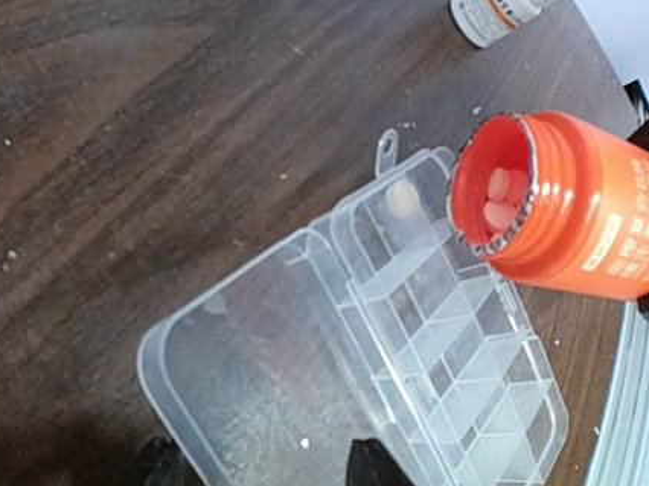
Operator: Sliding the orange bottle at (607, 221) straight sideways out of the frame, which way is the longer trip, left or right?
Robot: left
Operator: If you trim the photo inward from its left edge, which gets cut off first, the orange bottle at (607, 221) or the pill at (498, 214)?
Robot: the pill
